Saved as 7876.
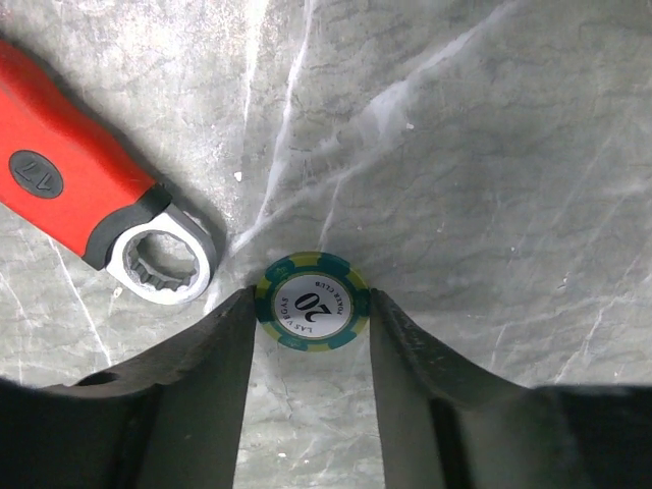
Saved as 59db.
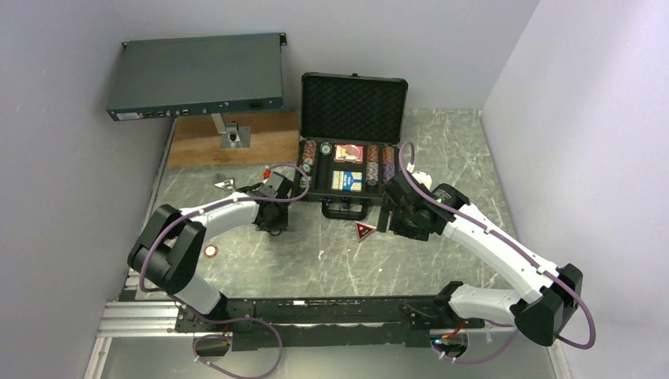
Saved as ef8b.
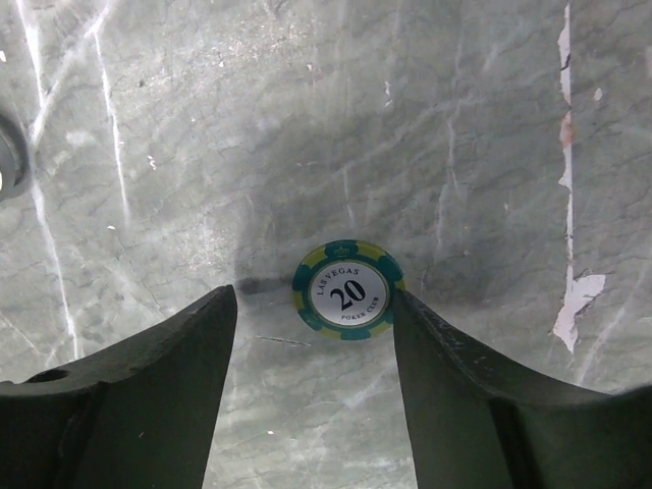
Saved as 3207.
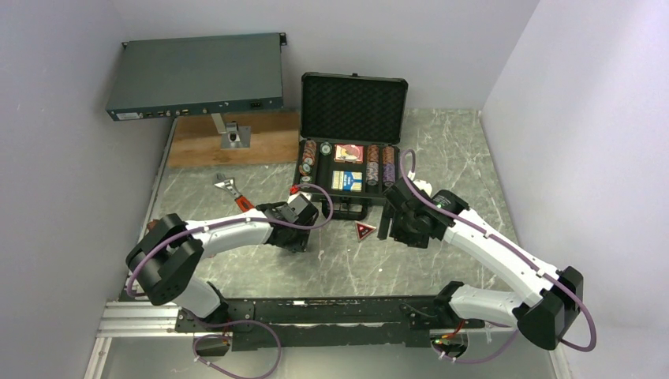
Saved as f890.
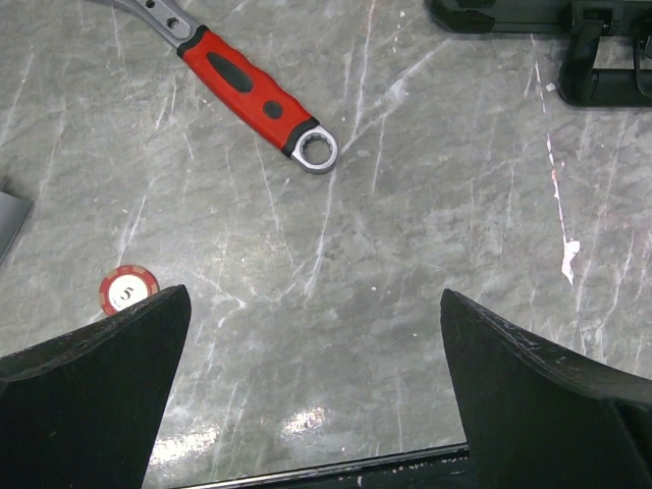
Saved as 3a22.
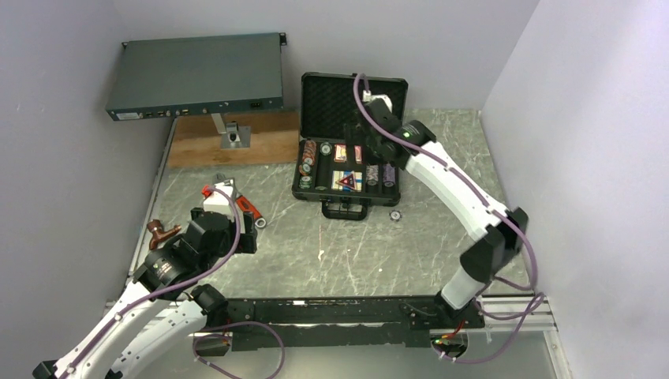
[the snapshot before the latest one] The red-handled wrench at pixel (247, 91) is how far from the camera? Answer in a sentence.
Its depth is about 30.5 centimetres.
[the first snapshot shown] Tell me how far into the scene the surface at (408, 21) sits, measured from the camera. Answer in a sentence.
The surface at (408, 21) sits about 11.2 centimetres away.
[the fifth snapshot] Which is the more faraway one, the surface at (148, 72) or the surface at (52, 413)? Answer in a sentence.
That would be the surface at (148, 72).
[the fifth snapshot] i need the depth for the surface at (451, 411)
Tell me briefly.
Maybe 31.3 centimetres.
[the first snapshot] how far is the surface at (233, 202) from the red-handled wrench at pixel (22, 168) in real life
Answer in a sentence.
I'd say 5.6 centimetres.
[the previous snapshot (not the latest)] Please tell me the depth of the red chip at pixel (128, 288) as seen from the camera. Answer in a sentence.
The camera is 30.4 centimetres from the red chip at pixel (128, 288).
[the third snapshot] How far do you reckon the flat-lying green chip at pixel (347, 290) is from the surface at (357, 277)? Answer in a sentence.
My estimate is 0.6 centimetres.
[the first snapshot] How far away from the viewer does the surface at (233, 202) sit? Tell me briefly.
Somewhere near 13.6 centimetres.
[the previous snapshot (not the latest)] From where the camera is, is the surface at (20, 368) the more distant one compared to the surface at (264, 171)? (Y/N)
N
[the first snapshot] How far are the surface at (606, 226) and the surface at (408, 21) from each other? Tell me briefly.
Around 8.9 centimetres, point to point.
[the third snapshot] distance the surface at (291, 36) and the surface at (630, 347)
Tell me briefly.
roughly 15.8 centimetres
